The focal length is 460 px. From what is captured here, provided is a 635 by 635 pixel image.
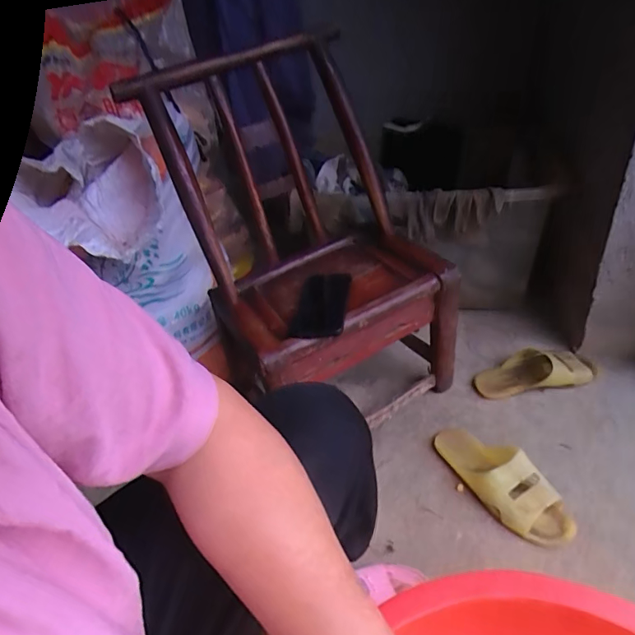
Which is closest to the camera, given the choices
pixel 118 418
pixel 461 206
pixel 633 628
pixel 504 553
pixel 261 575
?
pixel 118 418

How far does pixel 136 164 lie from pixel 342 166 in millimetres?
531

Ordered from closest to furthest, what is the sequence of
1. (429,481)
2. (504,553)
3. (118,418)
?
(118,418) → (504,553) → (429,481)

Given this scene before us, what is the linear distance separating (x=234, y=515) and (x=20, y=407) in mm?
144

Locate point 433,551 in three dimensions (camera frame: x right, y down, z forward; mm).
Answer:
(175, 355, 702)

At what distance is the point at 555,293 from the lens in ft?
3.172

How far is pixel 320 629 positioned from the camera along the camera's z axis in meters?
0.262

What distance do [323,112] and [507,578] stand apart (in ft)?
3.148

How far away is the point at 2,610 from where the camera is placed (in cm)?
18.2

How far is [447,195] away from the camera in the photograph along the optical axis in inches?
34.18

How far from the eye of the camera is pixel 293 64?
3.285 ft

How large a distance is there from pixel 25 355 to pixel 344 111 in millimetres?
682

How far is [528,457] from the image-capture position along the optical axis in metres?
0.752

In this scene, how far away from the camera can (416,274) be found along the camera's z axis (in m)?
0.776

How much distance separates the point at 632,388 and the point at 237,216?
0.993m

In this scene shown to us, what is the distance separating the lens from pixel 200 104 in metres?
1.076

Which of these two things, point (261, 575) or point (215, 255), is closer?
point (261, 575)

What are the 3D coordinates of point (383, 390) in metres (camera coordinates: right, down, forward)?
(0.146, 0.161, 1.021)

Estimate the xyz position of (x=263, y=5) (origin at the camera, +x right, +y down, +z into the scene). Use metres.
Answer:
(-0.110, -0.635, 0.942)

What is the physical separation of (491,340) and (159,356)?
87.1cm

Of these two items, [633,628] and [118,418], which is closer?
[118,418]

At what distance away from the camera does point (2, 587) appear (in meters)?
0.182

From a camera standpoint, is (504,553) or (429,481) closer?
(504,553)
